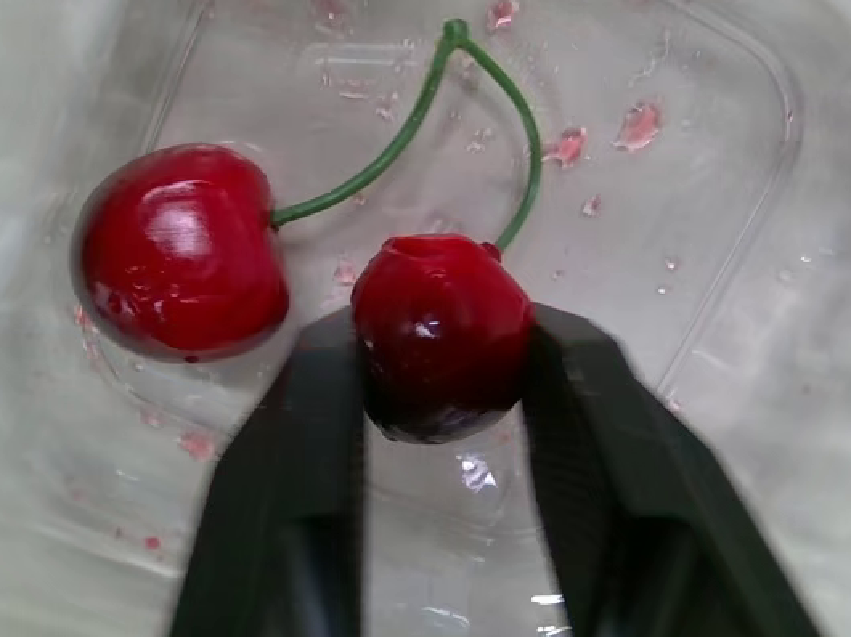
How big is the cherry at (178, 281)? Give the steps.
True size ~ 3.2 cm
Opposite edges: (156, 151), (193, 361)
Apparent size = sqrt((193 - 156)**2 + (361 - 151)**2) = 213 px
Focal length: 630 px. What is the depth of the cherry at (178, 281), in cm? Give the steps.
Depth = focal length * true size / apparent size = 630 * 3.2 / 213 = 9.5 cm
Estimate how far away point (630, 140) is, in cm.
10.4
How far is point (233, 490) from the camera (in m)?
0.064
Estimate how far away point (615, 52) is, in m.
0.101
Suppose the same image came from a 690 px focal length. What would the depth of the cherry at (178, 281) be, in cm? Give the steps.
Depth = focal length * true size / apparent size = 690 * 3.2 / 213 = 10.4 cm
